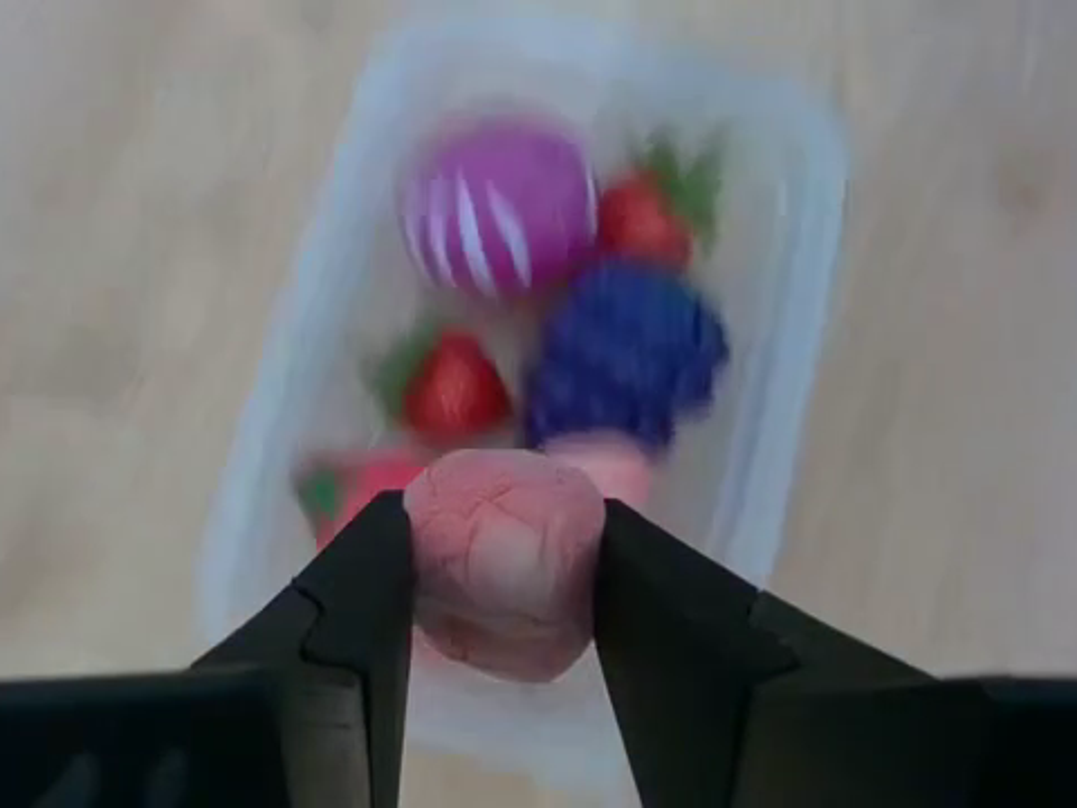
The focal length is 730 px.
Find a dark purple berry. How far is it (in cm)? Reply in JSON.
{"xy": [627, 360], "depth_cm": 17.6}
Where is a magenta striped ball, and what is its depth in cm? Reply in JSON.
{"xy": [501, 203], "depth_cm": 18.1}
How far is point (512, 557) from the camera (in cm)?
9.3
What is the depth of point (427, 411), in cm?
19.1
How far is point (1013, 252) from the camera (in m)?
0.226
